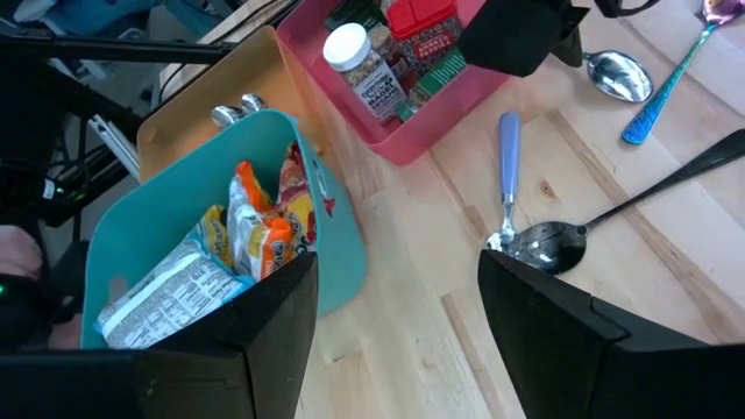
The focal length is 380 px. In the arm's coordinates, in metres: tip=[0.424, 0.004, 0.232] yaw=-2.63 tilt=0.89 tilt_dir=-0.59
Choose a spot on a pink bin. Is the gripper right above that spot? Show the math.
Pink bin: at (397, 140)
Spot straight below the gripper: (531, 336)
Error right in the picture ≈ -0.088 m
Error up in the picture ≈ 0.179 m
Picture right, in the arm's axes = (cos(yaw), sin(yaw)) = (cos(-2.63), sin(-2.63)) = (-0.872, -0.490)
Picture up, in the arm's axes = (-sin(yaw), cos(yaw)) = (0.490, -0.872)
Move = error right × picture right + error up × picture up = -0.088 × (-0.872, -0.490) + 0.179 × (0.490, -0.872) = (0.164, -0.113) m
Goal = tip + move = (0.424, 0.004) + (0.164, -0.113) = (0.588, -0.109) m
Distance to move = √(0.164² + (-0.113)²) = 0.199 m
Lined up (within 0.02 m)? 0.199 ≥ 0.02, so no
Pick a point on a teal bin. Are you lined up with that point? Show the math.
Teal bin: at (151, 219)
Spot straight below the gripper: (531, 336)
Error right in the picture ≈ -0.370 m
Error up in the picture ≈ 0.131 m
Picture right, in the arm's axes = (cos(yaw), sin(yaw)) = (cos(-2.63), sin(-2.63)) = (-0.872, -0.490)
Picture up, in the arm's axes = (-sin(yaw), cos(yaw)) = (0.490, -0.872)
Move = error right × picture right + error up × picture up = -0.370 × (-0.872, -0.490) + 0.131 × (0.490, -0.872) = (0.387, 0.067) m
Goal = tip + move = (0.424, 0.004) + (0.387, 0.067) = (0.811, 0.071) m
Distance to move = √(0.387² + 0.067²) = 0.393 m
Lined up (within 0.02 m)? 0.393 ≥ 0.02, so no
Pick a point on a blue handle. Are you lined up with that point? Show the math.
Blue handle: at (510, 122)
Spot straight below the gripper: (531, 336)
Error right in the picture ≈ 0.012 m, after correcting for the viewing angle (in raw pixels, the point is left of the landing spot)
Error up in the picture ≈ 0.194 m
Picture right, in the arm's axes = (cos(yaw), sin(yaw)) = (cos(-2.63), sin(-2.63)) = (-0.872, -0.490)
Picture up, in the arm's axes = (-sin(yaw), cos(yaw)) = (0.490, -0.872)
Move = error right × picture right + error up × picture up = 0.012 × (-0.872, -0.490) + 0.194 × (0.490, -0.872) = (0.085, -0.175) m
Goal = tip + move = (0.424, 0.004) + (0.085, -0.175) = (0.509, -0.171) m
Distance to move = √(0.085² + (-0.175)²) = 0.195 m
Lined up (within 0.02 m)? 0.195 ≥ 0.02, so no
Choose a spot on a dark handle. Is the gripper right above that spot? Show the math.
Dark handle: at (725, 151)
Spot straight below the gripper: (531, 336)
Error right in the picture ≈ 0.157 m
Error up in the picture ≈ 0.127 m
Picture right, in the arm's axes = (cos(yaw), sin(yaw)) = (cos(-2.63), sin(-2.63)) = (-0.872, -0.490)
Picture up, in the arm's axes = (-sin(yaw), cos(yaw)) = (0.490, -0.872)
Move = error right × picture right + error up × picture up = 0.157 × (-0.872, -0.490) + 0.127 × (0.490, -0.872) = (-0.075, -0.188) m
Goal = tip + move = (0.424, 0.004) + (-0.075, -0.188) = (0.349, -0.184) m
Distance to move = √((-0.075)² + (-0.188)²) = 0.202 m
Lined up (within 0.02 m)? 0.202 ≥ 0.02, so no
